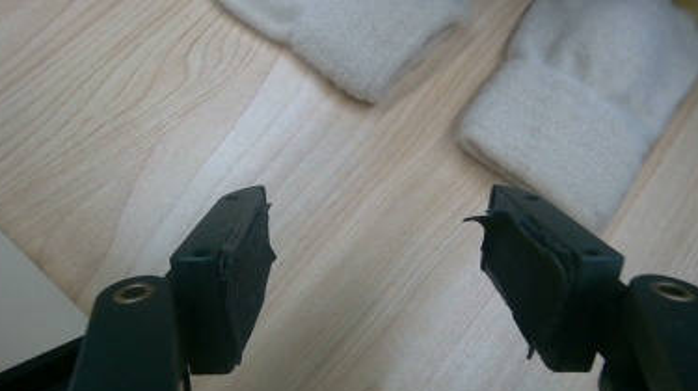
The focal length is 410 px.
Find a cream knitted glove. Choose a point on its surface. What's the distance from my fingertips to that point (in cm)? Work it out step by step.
Where the fingertips would meet: pixel (388, 230), depth ≈ 11.2 cm
Cream knitted glove: pixel (570, 114), depth ≈ 17.3 cm
Forward = object depth - fingertip depth = 17.3 - 11.2 = 6.1 cm
Right of the fingertips ≈ 8.4 cm
Down from the fingertips ≈ -4.9 cm
Straight-line distance = √(forward² + right² + down²) = √(6.1² + 8.4² + (-4.9)²) = 11.5 cm
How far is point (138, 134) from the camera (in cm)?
17.4
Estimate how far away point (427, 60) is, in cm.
20.0
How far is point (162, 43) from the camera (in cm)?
18.9
